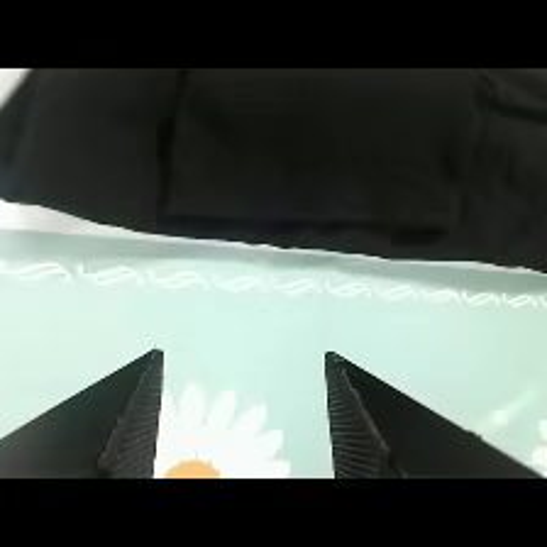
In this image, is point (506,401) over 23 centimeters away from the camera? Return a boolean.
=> true
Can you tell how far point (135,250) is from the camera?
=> About 29.3 centimeters.
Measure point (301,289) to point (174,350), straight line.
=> I'd say 8.0 centimeters.
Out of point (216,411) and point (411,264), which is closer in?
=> The closer one is point (216,411).
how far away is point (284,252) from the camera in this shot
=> Point (284,252) sits about 32.7 centimeters away.
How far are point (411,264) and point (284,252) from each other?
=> Best guess: 8.8 centimeters.
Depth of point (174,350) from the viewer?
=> It's roughly 30.3 centimeters from the lens.
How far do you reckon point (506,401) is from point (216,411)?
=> They're about 21.1 centimeters apart.
